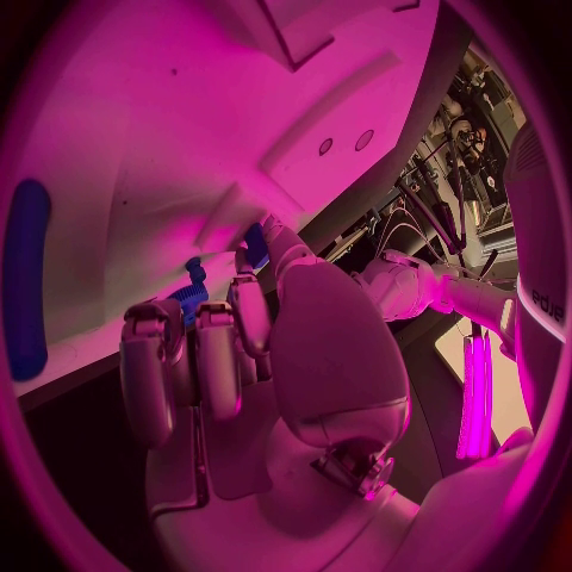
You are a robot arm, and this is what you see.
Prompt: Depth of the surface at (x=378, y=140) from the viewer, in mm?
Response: 123 millimeters

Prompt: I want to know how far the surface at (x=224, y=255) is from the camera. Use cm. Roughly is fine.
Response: 16 centimeters

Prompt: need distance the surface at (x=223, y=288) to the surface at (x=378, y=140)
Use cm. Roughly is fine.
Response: 25 centimeters

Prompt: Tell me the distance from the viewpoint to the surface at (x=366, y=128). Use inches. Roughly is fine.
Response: 4 inches

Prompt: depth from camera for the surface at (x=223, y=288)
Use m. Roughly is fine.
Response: 0.23 meters

